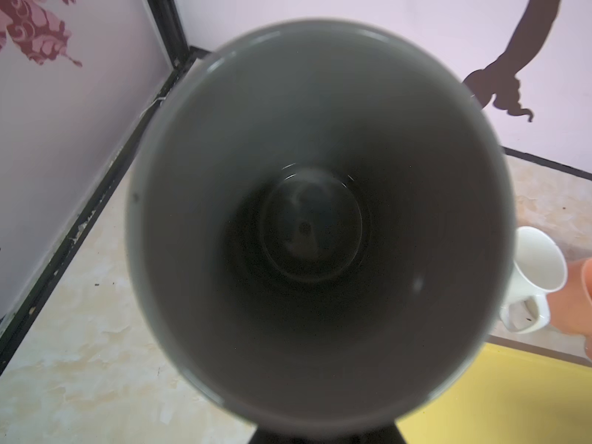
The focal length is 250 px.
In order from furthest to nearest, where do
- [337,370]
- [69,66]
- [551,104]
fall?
[551,104] > [69,66] > [337,370]

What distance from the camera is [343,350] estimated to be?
7.7 cm

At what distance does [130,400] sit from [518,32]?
69.5 cm

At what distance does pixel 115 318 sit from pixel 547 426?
556 mm

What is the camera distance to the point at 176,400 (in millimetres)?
296

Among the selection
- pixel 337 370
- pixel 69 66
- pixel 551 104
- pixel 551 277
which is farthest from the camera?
pixel 551 104

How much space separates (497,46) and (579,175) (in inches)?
13.96

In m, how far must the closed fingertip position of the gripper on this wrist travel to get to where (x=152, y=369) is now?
0.289

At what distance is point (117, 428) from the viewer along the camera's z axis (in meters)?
0.287

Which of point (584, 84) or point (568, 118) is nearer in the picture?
point (584, 84)

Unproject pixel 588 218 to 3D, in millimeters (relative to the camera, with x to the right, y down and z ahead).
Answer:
(575, -6, 420)

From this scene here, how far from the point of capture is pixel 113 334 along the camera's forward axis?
315 mm

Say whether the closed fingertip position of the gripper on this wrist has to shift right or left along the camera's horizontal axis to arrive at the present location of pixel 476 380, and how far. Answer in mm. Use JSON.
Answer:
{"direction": "right", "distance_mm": 232}

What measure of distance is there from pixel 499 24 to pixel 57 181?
674 mm

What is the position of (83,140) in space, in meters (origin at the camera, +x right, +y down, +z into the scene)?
(-0.298, -0.110, 0.385)

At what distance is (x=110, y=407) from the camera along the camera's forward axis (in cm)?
29.3

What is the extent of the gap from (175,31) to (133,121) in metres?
0.172

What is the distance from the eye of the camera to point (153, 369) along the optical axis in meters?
0.305

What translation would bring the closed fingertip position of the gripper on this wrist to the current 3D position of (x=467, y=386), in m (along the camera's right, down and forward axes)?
(0.216, 0.155, 0.213)

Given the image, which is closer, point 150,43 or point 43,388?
point 43,388

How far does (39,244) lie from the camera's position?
366mm

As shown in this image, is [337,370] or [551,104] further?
[551,104]

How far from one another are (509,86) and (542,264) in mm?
309

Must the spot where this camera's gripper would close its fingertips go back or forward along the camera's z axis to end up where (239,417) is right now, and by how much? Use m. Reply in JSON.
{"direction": "back", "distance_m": 0.044}

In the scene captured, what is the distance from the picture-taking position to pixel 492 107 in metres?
0.439

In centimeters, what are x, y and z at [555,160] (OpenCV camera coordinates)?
(58.2, -12.7, 48.3)

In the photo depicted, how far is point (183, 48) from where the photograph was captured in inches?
19.54
